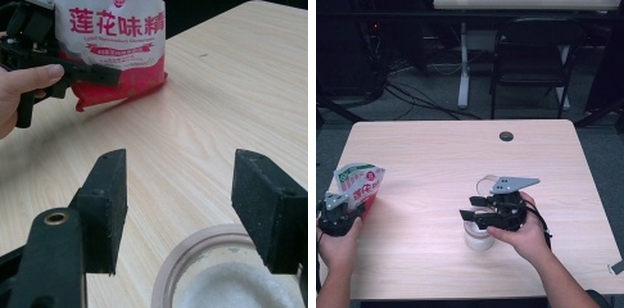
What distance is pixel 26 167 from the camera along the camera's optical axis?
0.366m

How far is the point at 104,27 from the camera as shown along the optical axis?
1.012 ft

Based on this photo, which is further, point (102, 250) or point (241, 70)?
point (241, 70)

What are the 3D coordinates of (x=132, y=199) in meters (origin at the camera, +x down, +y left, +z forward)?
(0.048, 0.022, 0.291)

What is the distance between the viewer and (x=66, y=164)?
1.155 ft

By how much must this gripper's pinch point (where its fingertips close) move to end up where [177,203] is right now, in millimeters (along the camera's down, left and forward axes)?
(42, -14, 163)

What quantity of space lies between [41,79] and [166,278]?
0.249 metres

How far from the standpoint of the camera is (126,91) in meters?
0.385

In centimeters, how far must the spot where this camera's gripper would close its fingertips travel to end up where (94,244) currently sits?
4.9

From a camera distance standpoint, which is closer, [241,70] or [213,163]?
[213,163]

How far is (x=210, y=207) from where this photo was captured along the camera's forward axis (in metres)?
0.265

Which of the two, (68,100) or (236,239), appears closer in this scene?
(236,239)

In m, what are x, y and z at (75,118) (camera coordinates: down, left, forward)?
(-0.053, 0.118, 0.419)

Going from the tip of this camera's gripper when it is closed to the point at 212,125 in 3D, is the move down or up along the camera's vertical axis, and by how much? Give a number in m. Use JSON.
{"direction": "up", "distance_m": 0.042}

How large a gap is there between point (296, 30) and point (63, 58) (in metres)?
0.381

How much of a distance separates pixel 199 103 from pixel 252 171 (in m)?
0.302

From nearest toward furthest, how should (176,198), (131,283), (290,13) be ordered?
1. (131,283)
2. (176,198)
3. (290,13)

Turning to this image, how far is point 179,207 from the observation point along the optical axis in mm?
272

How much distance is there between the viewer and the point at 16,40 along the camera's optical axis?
0.983 ft

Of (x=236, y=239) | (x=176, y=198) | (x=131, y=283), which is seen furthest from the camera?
(x=176, y=198)

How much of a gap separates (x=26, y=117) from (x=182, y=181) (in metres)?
0.213

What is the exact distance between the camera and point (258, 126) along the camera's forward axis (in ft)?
1.059

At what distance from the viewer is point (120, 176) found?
3.49 inches

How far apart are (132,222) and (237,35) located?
390mm

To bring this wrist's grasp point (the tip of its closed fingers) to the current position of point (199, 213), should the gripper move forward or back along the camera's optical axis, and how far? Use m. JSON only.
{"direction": "forward", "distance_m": 0.150}

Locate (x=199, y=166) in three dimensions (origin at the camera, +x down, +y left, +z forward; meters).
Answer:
(0.013, -0.049, 0.302)

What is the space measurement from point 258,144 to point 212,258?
186 millimetres
